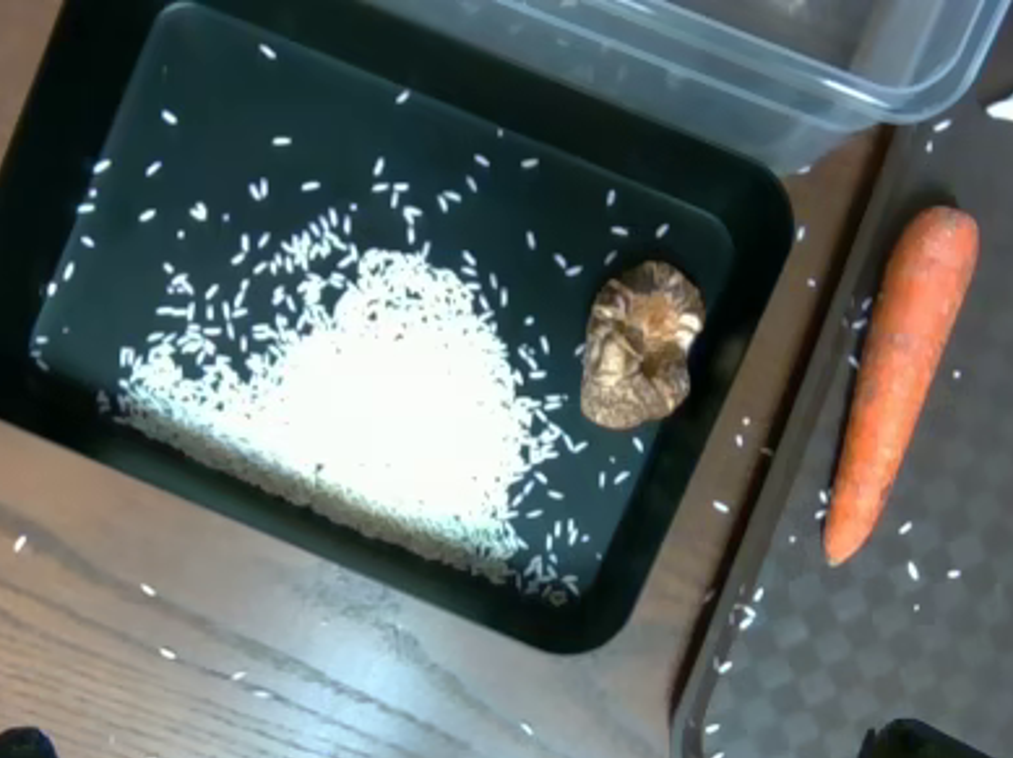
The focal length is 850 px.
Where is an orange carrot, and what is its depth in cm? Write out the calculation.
Position in the image: (933, 259)
Opposite edges: (826, 556), (952, 208)
Size in pixels = sqrt((952 - 826)^2 + (556 - 208)^2) = 370 px
Real size ≈ 13.5 cm
Depth = focal length * real size / size in pixels = 850 * 13.5 / 370 = 31.0 cm
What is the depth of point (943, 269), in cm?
30.2
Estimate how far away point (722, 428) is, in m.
0.33
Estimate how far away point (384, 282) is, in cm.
33.6
